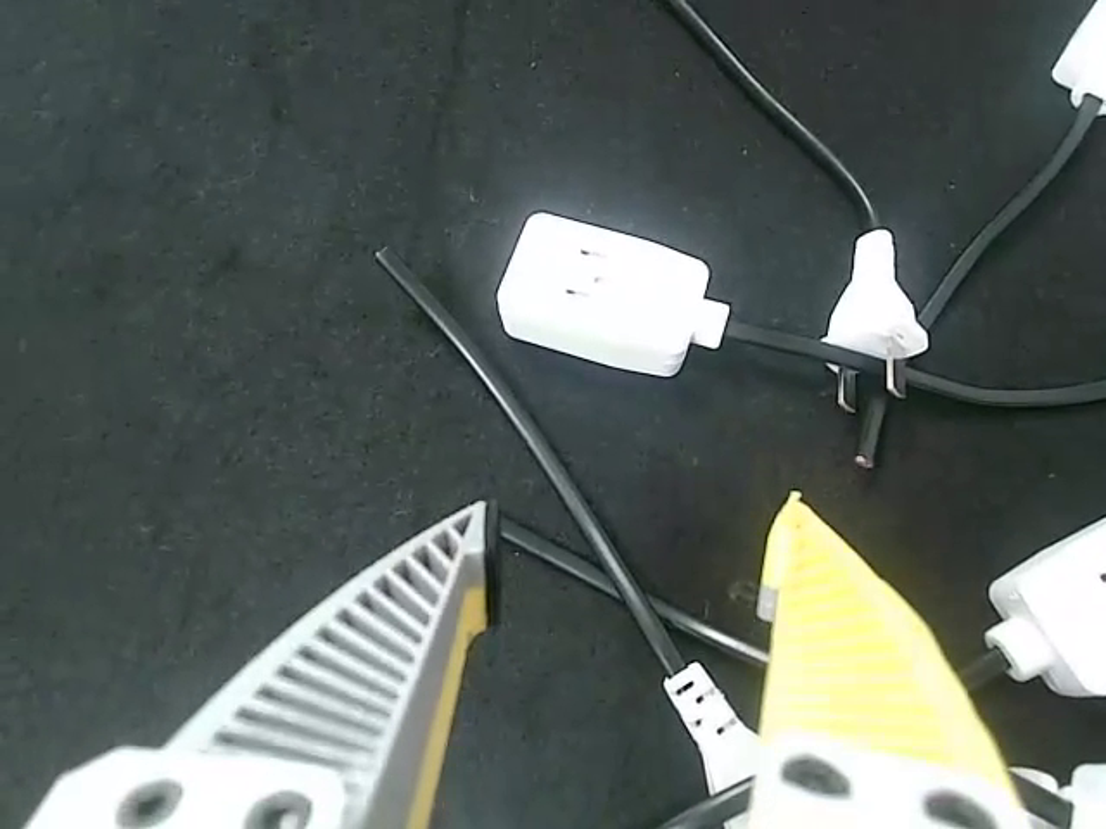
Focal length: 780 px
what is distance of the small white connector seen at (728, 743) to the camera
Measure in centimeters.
16.4

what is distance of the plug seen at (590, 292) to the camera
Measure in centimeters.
19.4

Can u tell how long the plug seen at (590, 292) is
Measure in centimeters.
5.6

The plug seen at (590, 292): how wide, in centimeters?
3.2

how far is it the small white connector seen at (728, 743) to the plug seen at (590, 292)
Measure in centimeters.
10.6

